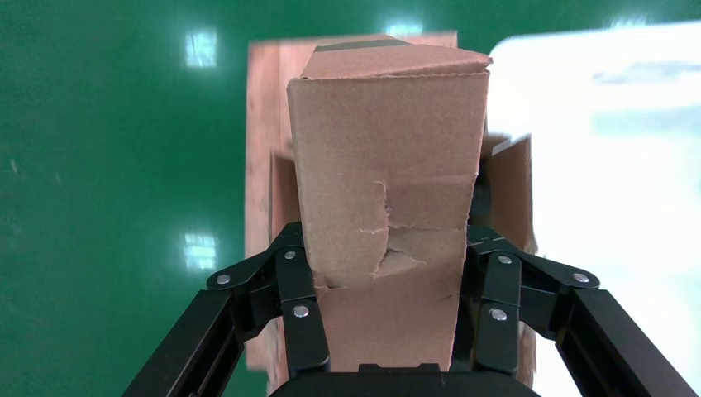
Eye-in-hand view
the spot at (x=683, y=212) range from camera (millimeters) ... 548
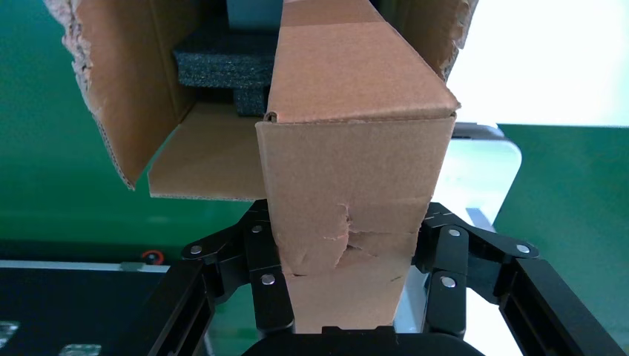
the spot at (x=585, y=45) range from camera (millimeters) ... 425
